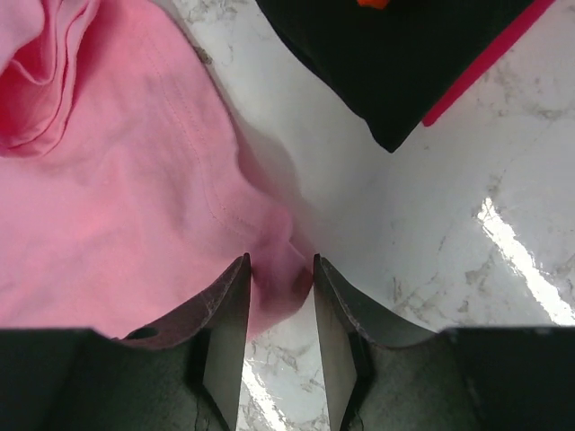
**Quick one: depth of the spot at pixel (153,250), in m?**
0.18 m

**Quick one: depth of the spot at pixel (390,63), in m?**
0.09 m

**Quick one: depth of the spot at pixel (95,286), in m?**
0.20 m

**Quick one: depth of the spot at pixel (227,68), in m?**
0.16 m

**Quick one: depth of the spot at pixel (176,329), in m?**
0.08 m

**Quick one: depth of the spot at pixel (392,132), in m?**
0.10 m

